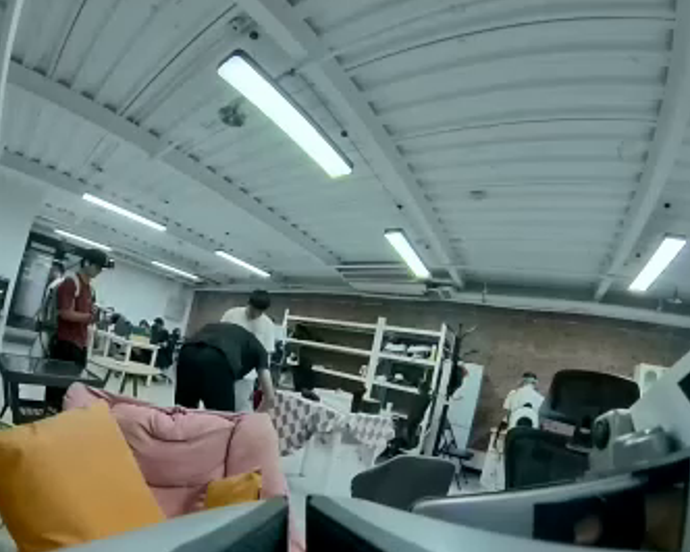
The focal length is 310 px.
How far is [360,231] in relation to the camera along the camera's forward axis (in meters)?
4.130

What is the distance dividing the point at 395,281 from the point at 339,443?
3.205 metres

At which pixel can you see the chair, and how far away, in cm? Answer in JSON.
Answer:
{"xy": [171, 430], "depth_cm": 70.9}

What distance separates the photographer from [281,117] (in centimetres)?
191.2

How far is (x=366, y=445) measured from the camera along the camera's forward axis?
1.986 m

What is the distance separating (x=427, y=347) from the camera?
4287mm

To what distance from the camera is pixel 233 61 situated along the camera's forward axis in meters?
1.519

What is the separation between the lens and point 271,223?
4.014m

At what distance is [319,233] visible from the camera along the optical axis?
444.4cm

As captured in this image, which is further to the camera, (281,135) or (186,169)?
(186,169)

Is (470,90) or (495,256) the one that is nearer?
(470,90)

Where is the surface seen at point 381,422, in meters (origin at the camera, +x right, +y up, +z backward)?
(0.289, -1.045, -2.110)

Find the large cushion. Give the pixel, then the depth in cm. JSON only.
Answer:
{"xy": [65, 480], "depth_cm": 31.1}

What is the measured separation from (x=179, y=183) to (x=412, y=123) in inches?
109.84

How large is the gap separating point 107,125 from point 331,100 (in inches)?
80.23

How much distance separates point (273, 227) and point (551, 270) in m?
3.609

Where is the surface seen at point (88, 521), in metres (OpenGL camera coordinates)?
(-0.407, -0.384, -0.297)

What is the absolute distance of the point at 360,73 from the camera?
1.946 metres

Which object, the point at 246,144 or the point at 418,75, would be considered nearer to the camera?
the point at 418,75
